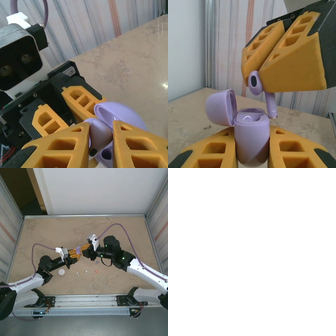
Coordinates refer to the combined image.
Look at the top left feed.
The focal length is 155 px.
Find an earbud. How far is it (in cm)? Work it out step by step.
Position in the image: (101, 132)
Edge pixels: (96, 118), (101, 150)
Apparent span = √((101 − 96)² + (150 − 118)²) = 32 px
Real span ≈ 1.8 cm
Depth = focal length × real span ÷ apparent span = 155 × 1.8 ÷ 32 = 8.7 cm
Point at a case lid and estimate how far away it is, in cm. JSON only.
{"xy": [119, 115], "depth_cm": 10.6}
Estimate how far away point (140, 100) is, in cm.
44.0
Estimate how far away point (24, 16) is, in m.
0.147
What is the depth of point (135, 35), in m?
0.686
